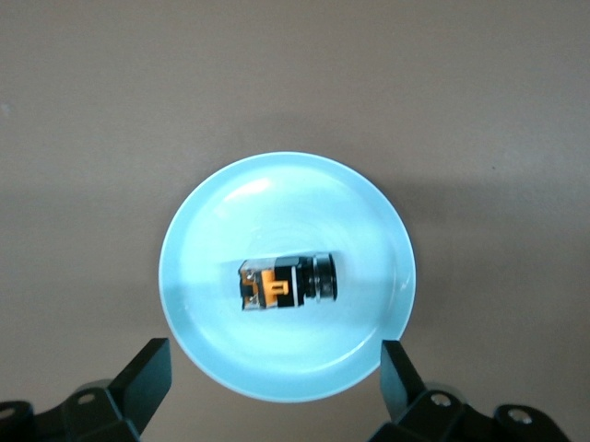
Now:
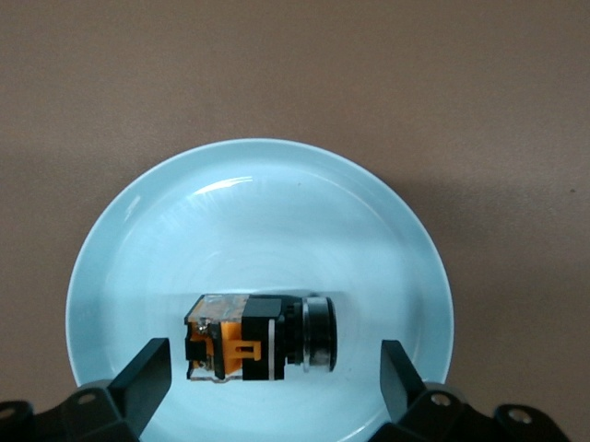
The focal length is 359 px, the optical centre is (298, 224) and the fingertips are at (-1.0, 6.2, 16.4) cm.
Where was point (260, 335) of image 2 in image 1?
[286, 277]
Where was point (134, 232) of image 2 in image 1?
[196, 221]
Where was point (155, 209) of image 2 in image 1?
[209, 205]
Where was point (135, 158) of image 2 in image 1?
[194, 172]
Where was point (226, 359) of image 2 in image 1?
[266, 295]
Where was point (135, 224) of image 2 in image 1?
[197, 215]
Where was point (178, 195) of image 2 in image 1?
[224, 194]
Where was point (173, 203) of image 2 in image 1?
[221, 199]
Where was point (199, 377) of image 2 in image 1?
[250, 307]
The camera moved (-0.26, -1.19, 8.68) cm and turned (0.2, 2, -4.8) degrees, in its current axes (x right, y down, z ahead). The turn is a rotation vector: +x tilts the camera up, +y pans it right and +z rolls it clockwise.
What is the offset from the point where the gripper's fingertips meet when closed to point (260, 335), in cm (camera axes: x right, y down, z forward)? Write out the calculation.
Same point in image 1: (286, 277)
Lens distortion: small
With the camera's turn undone = (286, 277) rotated by (-0.2, -2, 4.8) degrees = (269, 277)
Shift in y = 277 − 335 = -58 px
Pixels from centre = 277 − 224 = 53 px
Depth = (focal length × move down − pixels from centre × move ahead) ÷ shift = (359 × (-1.19) − 53 × 8.68) ÷ (-58) = (-427.21 − 460.04) ÷ (-58) = -887.25 ÷ (-58) = 15.3 cm
Right of the camera = (x − centre x) × depth ÷ focal length = (260 − 298) × 15.3 ÷ 359 = -1.6 cm
Down from the camera = (y − centre y) × depth ÷ focal length = (335 − 224) × 15.3 ÷ 359 = 4.7 cm
From the fingertips = (right, down, depth) − fingertips = (-1.6, 4.7, 15.3) − (-1.0, 6.2, 16.4) = (-0.6, -1.5, -1.1) cm
Between the fingers? maybe
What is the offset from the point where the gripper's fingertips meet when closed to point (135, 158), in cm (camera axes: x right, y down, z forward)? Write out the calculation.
Same point in image 1: (194, 172)
Lens distortion: small
With the camera's turn undone = (194, 172) rotated by (-0.2, -2, 4.8) degrees = (185, 164)
Shift in x = 185 − 135 = 50 px
Pixels from centre = 185 − 298 = -113 px
Depth = (focal length × move right − pixels from centre × move ahead) ÷ shift = (359 × (-0.26) − (-113) × 8.68) ÷ 50 = (-93.34 − (-980.84)) ÷ 50 = 887.5 ÷ 50 = 17.8 cm
Right of the camera = (x − centre x) × depth ÷ focal length = (135 − 298) × 17.8 ÷ 359 = -8.1 cm
Down from the camera = (y − centre y) × depth ÷ focal length = (158 − 224) × 17.8 ÷ 359 = -3.3 cm
From the fingertips = (right, down, depth) − fingertips = (-8.1, -3.3, 17.8) − (-1.0, 6.2, 16.4) = (-7.1, -9.5, 1.4) cm
Between the fingers? no
